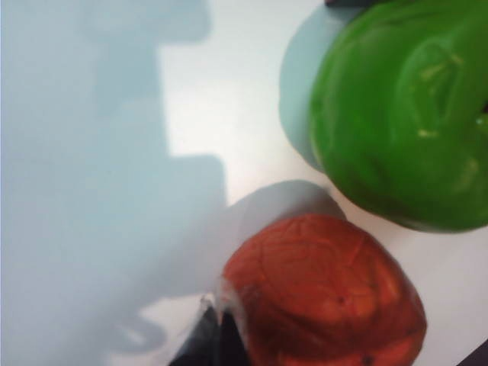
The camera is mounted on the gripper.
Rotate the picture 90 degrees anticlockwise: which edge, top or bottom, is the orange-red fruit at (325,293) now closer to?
Top

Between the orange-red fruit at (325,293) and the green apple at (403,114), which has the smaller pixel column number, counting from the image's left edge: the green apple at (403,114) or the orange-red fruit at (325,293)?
The orange-red fruit

